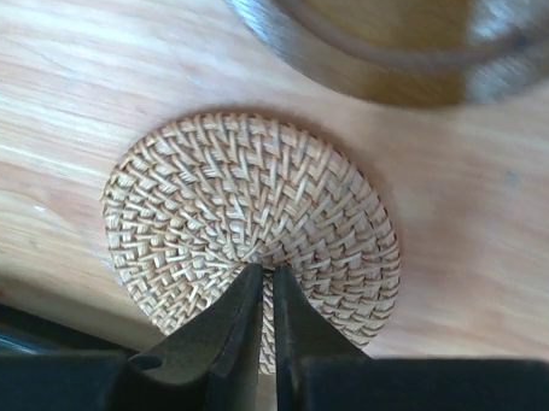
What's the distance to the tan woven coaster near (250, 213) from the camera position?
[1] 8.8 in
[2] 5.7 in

2

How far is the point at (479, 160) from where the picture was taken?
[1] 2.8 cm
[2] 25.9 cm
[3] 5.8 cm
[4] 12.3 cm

4

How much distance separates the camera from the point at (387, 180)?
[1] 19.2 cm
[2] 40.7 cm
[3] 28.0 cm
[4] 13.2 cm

4

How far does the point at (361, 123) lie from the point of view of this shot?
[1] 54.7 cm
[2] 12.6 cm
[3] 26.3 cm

2

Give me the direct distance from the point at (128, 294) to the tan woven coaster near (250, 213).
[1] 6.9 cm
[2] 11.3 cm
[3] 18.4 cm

1

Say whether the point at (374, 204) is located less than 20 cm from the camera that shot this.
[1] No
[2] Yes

2

